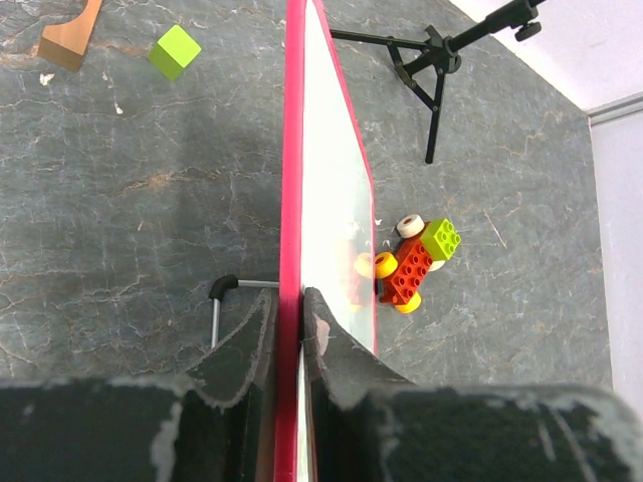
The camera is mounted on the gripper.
* **estimated width of the green block at (175, 50) (m):** 0.034
* **nearest to cam (the green block at (175, 50)|the wooden block at (62, 45)):** wooden block
* **distance from the green block at (175, 50) to the wooden block at (62, 45) (m):** 0.075
